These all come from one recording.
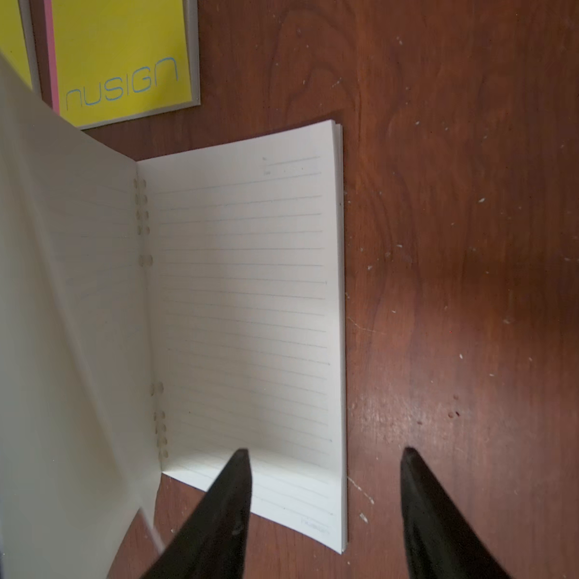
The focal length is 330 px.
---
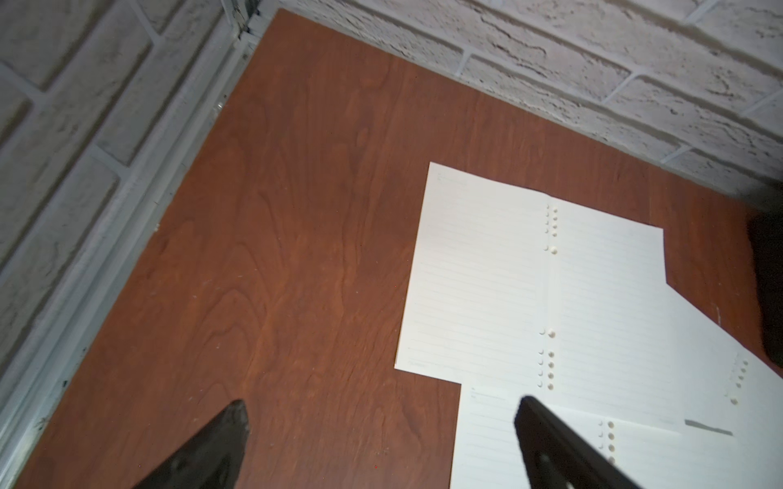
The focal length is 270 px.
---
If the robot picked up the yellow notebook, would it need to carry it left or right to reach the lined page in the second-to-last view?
right

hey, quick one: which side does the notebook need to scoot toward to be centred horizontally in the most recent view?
left

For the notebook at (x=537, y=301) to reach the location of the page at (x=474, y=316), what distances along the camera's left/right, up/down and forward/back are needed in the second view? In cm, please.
7.2 left, 1.3 down, 1.3 back

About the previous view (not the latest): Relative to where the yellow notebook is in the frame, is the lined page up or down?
down

